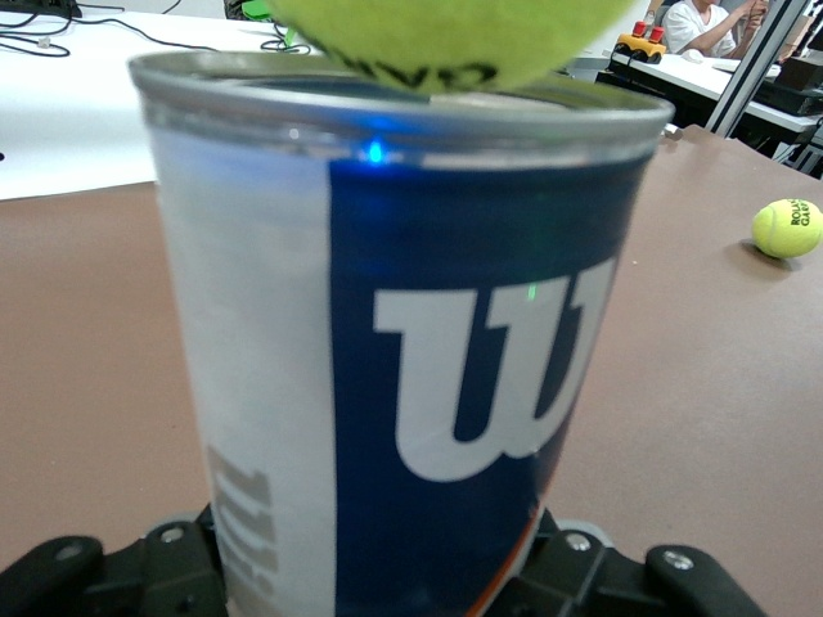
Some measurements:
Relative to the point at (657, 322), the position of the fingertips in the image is lower.
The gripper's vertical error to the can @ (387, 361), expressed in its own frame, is 6.4 cm up.
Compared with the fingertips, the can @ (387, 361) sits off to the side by 0.7 cm to the right.
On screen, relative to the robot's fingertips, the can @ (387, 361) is higher.
